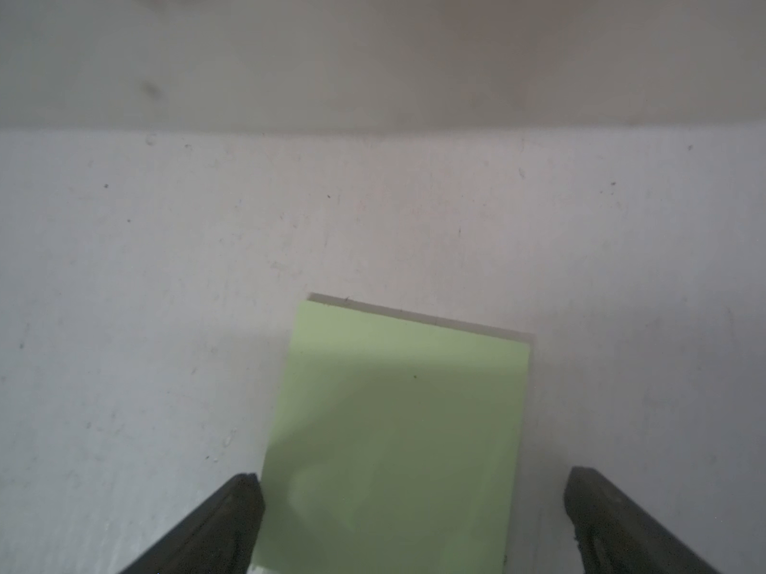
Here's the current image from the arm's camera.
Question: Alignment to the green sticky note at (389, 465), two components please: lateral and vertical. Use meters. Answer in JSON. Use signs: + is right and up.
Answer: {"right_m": -0.002, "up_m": 0.002}

